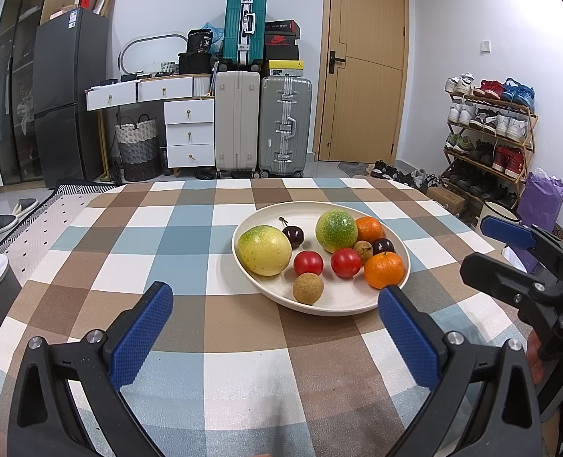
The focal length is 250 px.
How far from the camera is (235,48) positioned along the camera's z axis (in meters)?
1.27

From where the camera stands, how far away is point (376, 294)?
0.23m

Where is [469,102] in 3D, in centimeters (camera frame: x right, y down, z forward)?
(127.7, -80.9, 112.5)

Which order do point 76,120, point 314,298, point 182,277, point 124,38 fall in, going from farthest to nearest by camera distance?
point 124,38 > point 76,120 > point 182,277 > point 314,298

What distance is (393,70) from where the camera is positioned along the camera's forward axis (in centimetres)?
186.1

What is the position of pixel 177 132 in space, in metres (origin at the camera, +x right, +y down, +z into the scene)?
(-0.699, -0.638, 1.467)

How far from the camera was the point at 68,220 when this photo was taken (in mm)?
1048

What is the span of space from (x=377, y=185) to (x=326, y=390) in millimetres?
456

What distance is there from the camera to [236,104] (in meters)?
1.44

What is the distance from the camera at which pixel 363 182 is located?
519mm

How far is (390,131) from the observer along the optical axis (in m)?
2.21

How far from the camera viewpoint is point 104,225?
298 mm

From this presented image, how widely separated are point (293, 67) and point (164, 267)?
1.70 meters

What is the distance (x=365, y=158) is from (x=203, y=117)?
1.64 m

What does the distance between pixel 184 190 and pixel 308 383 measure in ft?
1.23

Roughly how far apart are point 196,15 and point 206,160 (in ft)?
4.15

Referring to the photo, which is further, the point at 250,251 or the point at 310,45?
the point at 310,45

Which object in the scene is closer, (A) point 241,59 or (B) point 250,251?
(B) point 250,251

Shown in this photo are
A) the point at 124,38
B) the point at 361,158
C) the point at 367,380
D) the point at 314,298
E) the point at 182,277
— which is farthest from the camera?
the point at 361,158

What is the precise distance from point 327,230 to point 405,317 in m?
0.19

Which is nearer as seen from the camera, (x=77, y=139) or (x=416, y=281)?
(x=416, y=281)

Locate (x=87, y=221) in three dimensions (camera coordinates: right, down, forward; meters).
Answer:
(-0.304, -0.006, 0.300)

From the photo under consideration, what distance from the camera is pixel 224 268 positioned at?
255 mm
